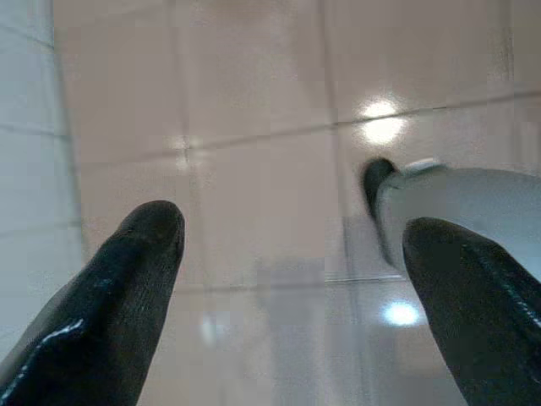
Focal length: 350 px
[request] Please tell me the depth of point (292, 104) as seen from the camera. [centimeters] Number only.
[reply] 65.3
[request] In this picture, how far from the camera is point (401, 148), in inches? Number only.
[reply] 24.3
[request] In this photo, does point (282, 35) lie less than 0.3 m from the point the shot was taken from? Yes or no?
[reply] No
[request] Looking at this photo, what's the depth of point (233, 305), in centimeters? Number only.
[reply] 71.1
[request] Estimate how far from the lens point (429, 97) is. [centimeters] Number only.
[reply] 60.3
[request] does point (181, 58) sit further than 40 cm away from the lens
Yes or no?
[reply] Yes
